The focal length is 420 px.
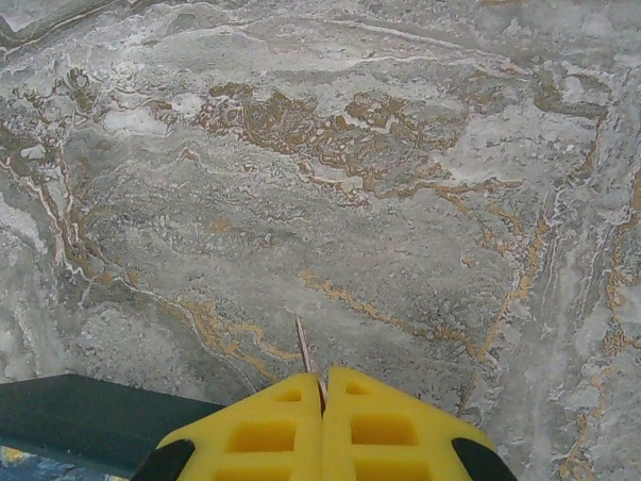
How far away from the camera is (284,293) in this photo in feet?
0.564

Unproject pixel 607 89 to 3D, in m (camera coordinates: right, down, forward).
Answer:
(0.108, -0.057, 0.156)

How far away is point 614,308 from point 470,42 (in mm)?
117

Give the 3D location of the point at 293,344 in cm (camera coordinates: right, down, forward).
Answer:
(-1.1, 4.2, 16.7)

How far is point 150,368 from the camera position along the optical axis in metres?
0.180

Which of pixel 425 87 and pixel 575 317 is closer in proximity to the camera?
pixel 575 317

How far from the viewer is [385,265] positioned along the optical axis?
16.4 centimetres

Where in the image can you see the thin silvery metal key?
(303,349)

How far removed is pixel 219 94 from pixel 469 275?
5.52 inches

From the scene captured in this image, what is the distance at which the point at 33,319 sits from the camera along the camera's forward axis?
0.200m

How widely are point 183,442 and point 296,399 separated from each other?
2.3cm

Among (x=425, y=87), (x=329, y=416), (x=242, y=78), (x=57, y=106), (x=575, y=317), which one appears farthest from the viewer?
(x=57, y=106)

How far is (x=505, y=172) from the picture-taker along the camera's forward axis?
159 millimetres

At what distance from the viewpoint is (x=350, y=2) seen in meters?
0.190

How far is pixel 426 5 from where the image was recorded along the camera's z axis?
180mm

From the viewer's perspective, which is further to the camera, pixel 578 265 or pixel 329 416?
pixel 578 265

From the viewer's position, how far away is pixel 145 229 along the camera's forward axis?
0.195m

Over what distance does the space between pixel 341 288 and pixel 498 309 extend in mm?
58
